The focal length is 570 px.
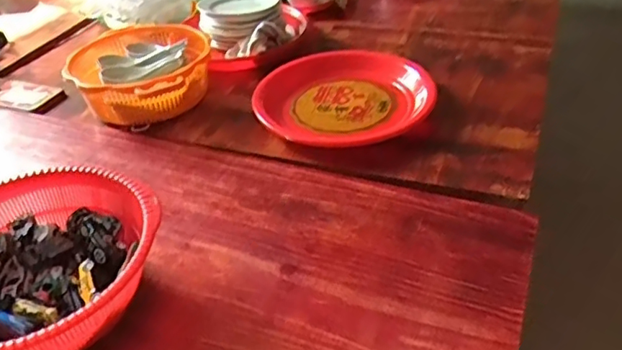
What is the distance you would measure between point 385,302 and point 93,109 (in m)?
0.549

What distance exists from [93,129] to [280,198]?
34.1 cm

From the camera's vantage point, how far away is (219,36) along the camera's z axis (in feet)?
3.308

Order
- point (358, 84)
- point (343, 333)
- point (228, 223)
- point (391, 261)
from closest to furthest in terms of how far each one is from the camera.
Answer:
point (343, 333) → point (391, 261) → point (228, 223) → point (358, 84)

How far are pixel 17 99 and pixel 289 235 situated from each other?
57.2 centimetres

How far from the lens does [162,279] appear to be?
1.994ft

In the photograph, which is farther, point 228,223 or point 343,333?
point 228,223

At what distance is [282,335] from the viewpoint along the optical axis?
1.772 feet

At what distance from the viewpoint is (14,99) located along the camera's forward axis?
3.073 feet

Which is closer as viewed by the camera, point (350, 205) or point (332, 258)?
point (332, 258)

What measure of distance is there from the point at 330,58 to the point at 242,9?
20.5 centimetres

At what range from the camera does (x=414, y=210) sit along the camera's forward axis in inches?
26.07

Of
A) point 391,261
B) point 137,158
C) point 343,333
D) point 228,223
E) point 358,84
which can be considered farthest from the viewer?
point 358,84

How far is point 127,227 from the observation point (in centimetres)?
61.1

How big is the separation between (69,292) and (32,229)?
4.14 inches

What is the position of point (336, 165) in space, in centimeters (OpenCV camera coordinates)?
(3.2, -1.1, 72.4)

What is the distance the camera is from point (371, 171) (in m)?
0.721

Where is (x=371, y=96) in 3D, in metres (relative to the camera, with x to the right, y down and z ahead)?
(0.087, -0.114, 0.830)

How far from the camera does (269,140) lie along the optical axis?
2.598ft

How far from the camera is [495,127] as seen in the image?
2.508ft

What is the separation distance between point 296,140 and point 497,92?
30.9 cm

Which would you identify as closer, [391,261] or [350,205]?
[391,261]

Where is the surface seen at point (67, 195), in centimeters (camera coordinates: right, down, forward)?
(-26.9, 2.3, 63.4)
